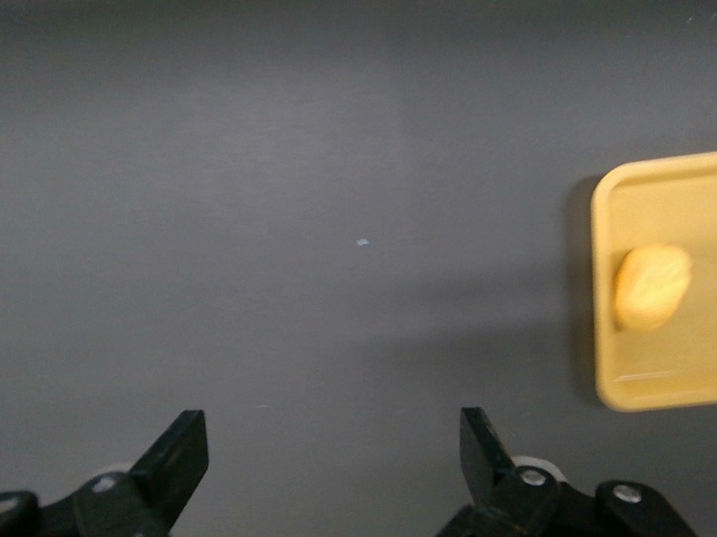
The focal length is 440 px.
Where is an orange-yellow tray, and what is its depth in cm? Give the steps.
Position in the image: (661, 200)
Endpoints: (654, 160), (654, 407)
Apparent size = 407 - 160 = 247 px
Physical size ≈ 26.3 cm
Distance = focal length · physical size / apparent size = 440 · 26.3 / 247 = 46.9 cm
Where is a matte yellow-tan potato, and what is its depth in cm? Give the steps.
Position in the image: (653, 276)
Endpoints: (652, 244), (652, 329)
Apparent size = 329 - 244 = 85 px
Physical size ≈ 8.6 cm
Distance = focal length · physical size / apparent size = 440 · 8.6 / 85 = 44.5 cm
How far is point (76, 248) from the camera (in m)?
0.476
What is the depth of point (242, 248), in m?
0.472
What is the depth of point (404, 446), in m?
0.509
